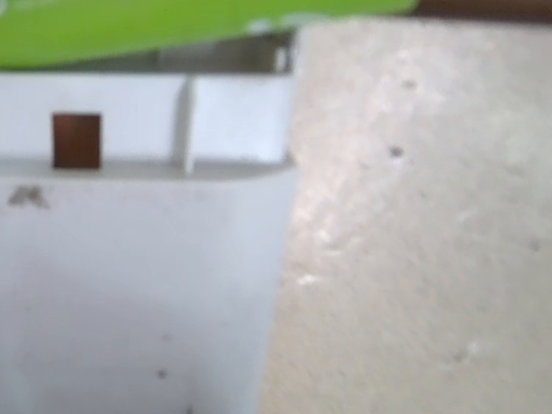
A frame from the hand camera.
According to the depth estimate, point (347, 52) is 7.3cm from the camera.
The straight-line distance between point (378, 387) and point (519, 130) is 4.5cm.
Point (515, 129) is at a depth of 8.4cm.
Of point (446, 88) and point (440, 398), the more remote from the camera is point (440, 398).
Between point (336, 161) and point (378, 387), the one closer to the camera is point (336, 161).
